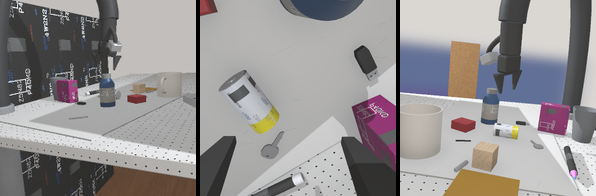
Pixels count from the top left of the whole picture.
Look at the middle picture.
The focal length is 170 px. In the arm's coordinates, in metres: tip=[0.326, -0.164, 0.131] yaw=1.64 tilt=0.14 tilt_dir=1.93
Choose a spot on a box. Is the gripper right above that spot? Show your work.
Box: pixel (394, 139)
Where the gripper would land: (275, 68)
Error right in the image ~ 0.104 m
Error up in the image ~ -0.051 m
Image right, in the arm's axes = (cos(yaw), sin(yaw)) = (cos(1.64), sin(1.64)) = (-0.069, 0.998)
Image up, in the arm's axes = (-sin(yaw), cos(yaw)) = (-0.998, -0.069)
Move = error right * image right + error up * image up = 0.104 * (-0.069, 0.998) + (-0.051) * (-0.998, -0.069) = (0.044, 0.107) m
New position = tip + move = (0.326, -0.164) + (0.044, 0.107) = (0.370, -0.057) m
Distance to move = sqrt(0.044**2 + 0.107**2) = 0.116 m
Lined up (within 0.02 m)? 0.116 >= 0.02, so no
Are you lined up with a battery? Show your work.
Battery: pixel (249, 102)
Where the gripper would land: (275, 68)
Error right in the image ~ -0.027 m
Error up in the image ~ -0.021 m
Image right, in the arm's axes = (cos(yaw), sin(yaw)) = (cos(1.64), sin(1.64)) = (-0.069, 0.998)
Image up, in the arm's axes = (-sin(yaw), cos(yaw)) = (-0.998, -0.069)
Move = error right * image right + error up * image up = -0.027 * (-0.069, 0.998) + (-0.021) * (-0.998, -0.069) = (0.023, -0.025) m
New position = tip + move = (0.326, -0.164) + (0.023, -0.025) = (0.349, -0.189) m
Distance to move = sqrt(0.023**2 + (-0.025)**2) = 0.034 m
Lined up (within 0.02 m)? 0.034 >= 0.02, so no
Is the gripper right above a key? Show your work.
Key: pixel (272, 148)
Where the gripper would land: (275, 68)
Error right in the image ~ -0.008 m
Error up in the image ~ -0.109 m
Image right, in the arm's axes = (cos(yaw), sin(yaw)) = (cos(1.64), sin(1.64)) = (-0.069, 0.998)
Image up, in the arm's axes = (-sin(yaw), cos(yaw)) = (-0.998, -0.069)
Move = error right * image right + error up * image up = -0.008 * (-0.069, 0.998) + (-0.109) * (-0.998, -0.069) = (0.109, 0.000) m
New position = tip + move = (0.326, -0.164) + (0.109, 0.000) = (0.435, -0.164) m
Distance to move = sqrt(0.109**2 + 0.000**2) = 0.109 m
Lined up (within 0.02 m)? 0.109 >= 0.02, so no
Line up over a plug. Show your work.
Plug: pixel (366, 62)
Where the gripper would land: (275, 68)
Error right in the image ~ 0.099 m
Error up in the image ~ 0.004 m
Image right, in the arm's axes = (cos(yaw), sin(yaw)) = (cos(1.64), sin(1.64)) = (-0.069, 0.998)
Image up, in the arm's axes = (-sin(yaw), cos(yaw)) = (-0.998, -0.069)
Move = error right * image right + error up * image up = 0.099 * (-0.069, 0.998) + 0.004 * (-0.998, -0.069) = (-0.011, 0.099) m
New position = tip + move = (0.326, -0.164) + (-0.011, 0.099) = (0.315, -0.065) m
Distance to move = sqrt((-0.011)**2 + 0.099**2) = 0.100 m
Lined up to begin with (within 0.02 m)? 0.100 >= 0.02, so no
